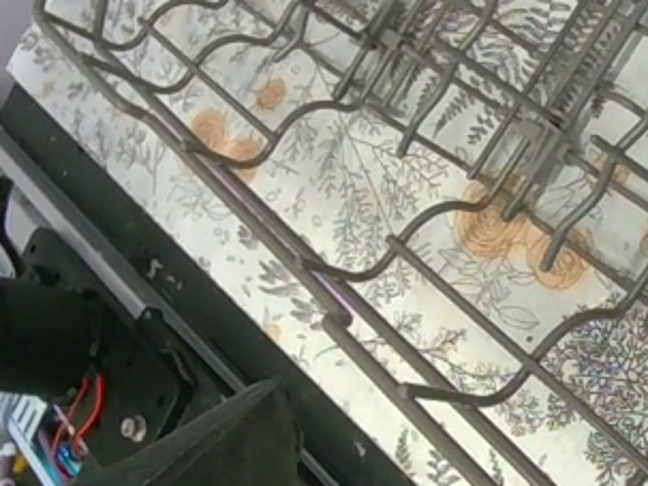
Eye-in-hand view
Estimate the depth separation of the surface at (16, 268) relative to the surface at (629, 7). Use millimetres.
258
Does the camera see the surface at (86, 403) from a shorter distance than the surface at (591, 73)?
no
Does the camera see the surface at (97, 283) from a shorter distance than the surface at (582, 305)?
no
please estimate depth for the surface at (448, 95)
Use millimetres.
432
How far is it from the surface at (86, 403) over to the surface at (448, 95) (millimetres)?
275
Please estimate how far the surface at (16, 268) lies from the surface at (629, 7). Use millimetres.
423
